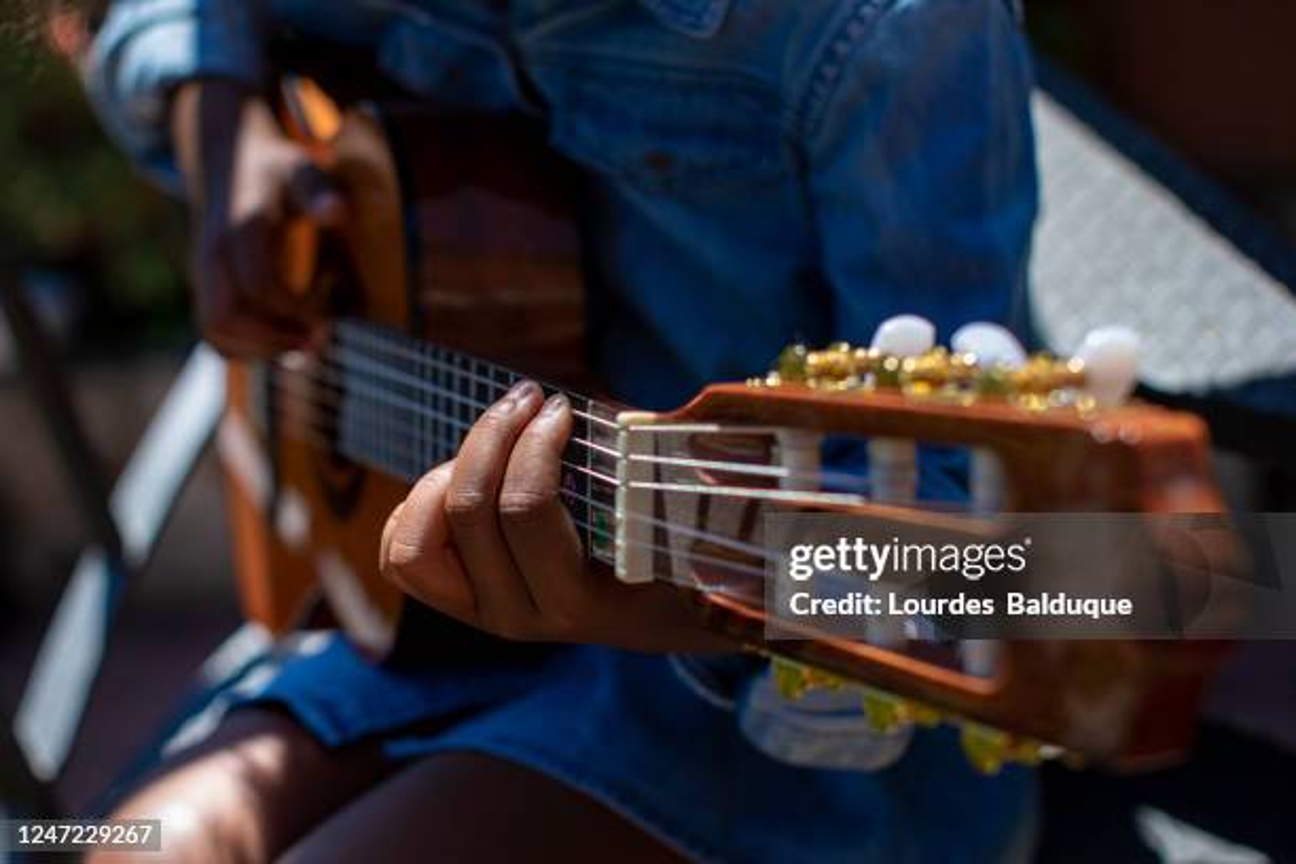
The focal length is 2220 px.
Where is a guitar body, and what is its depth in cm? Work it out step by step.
Pixel: (422, 280)
Opposite edges: (257, 619), (511, 119)
Size in the image = sqrt((511 - 257)**2 + (619 - 119)**2) = 561 px
Real size ~ 27.8 cm
Depth = focal length * real size / size in the image = 2220 * 27.8 / 561 = 110.0 cm
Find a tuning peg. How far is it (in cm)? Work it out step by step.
Pixel: (1110, 363)
Opposite edges: (1106, 405), (1112, 327)
Size in the image = sqrt((1112 - 1106)**2 + (405 - 327)**2) = 78 px
Real size ~ 2.4 cm
Depth = focal length * real size / size in the image = 2220 * 2.4 / 78 = 68.3 cm
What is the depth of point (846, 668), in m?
0.715
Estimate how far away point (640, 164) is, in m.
1.019
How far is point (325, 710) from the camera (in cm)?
106.6
